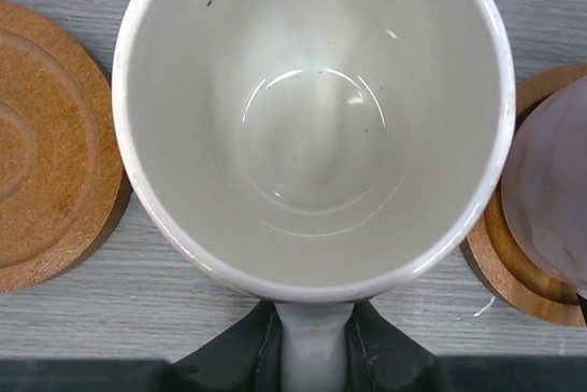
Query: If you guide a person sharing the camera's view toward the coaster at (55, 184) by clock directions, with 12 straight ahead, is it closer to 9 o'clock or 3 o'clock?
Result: 9 o'clock
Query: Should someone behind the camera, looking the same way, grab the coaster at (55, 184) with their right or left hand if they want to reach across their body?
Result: right
